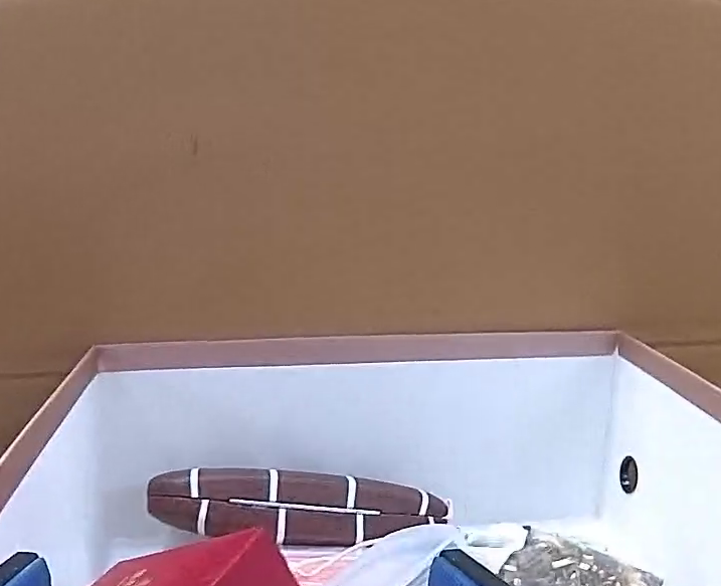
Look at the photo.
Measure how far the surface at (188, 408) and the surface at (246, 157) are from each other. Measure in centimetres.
13.6 cm

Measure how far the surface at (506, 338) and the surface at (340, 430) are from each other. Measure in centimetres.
10.5 cm

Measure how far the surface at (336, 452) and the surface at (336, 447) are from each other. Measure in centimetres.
0.3 cm

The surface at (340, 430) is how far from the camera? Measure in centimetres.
40.4 cm

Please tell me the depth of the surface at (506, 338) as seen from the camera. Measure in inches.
16.3 in

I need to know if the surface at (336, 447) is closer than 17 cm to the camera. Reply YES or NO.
NO

